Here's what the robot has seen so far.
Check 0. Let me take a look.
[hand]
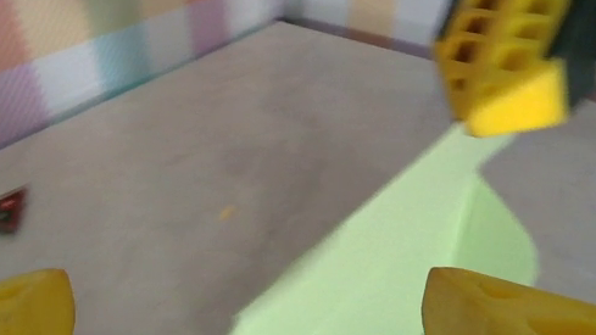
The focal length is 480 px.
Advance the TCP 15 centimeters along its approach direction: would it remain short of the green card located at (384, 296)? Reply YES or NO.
NO.
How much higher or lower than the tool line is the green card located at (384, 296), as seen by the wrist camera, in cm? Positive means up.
-8.2
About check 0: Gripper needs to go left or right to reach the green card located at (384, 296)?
right
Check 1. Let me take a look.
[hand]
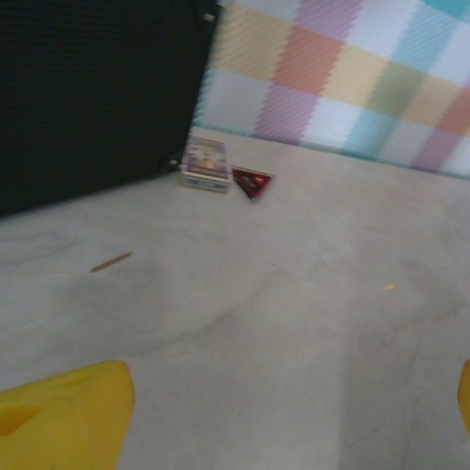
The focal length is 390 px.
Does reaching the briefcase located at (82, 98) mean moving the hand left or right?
left
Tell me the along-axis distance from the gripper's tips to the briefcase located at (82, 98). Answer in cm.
24.4
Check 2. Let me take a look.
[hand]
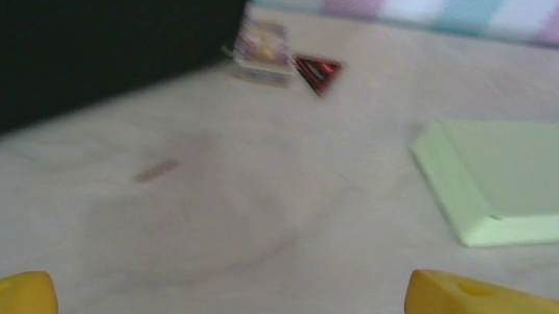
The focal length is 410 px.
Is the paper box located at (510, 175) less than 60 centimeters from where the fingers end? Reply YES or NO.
YES.
